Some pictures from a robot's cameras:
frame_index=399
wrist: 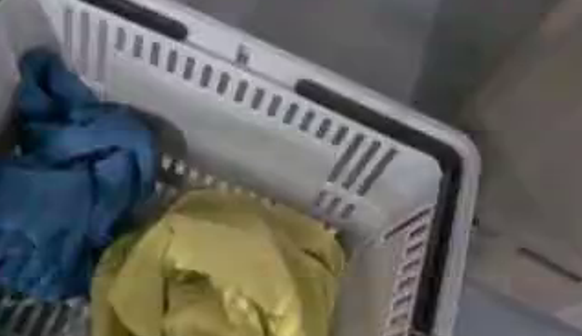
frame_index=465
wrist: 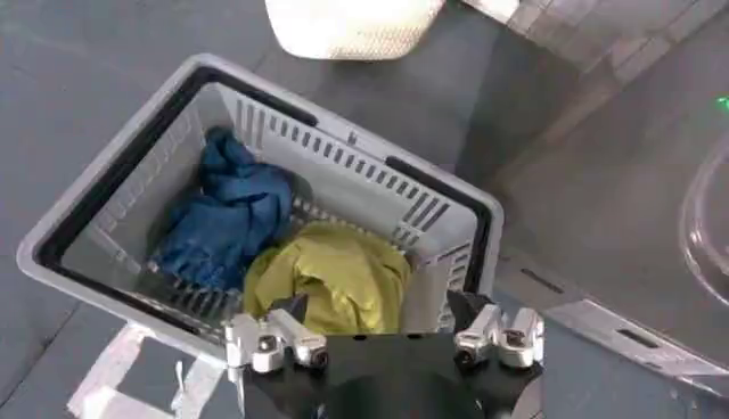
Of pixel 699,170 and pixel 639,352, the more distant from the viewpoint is pixel 639,352.
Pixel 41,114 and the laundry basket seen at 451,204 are 0.69m apart.
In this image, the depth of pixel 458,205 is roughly 0.50m.
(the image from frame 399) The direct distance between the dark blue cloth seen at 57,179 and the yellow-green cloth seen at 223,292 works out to 0.18m.
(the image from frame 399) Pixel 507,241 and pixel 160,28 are 0.43m apart.
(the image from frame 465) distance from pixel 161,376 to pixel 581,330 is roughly 0.73m
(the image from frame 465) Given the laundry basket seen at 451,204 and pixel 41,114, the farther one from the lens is pixel 41,114.
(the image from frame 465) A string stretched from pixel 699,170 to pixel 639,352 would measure 0.47m.
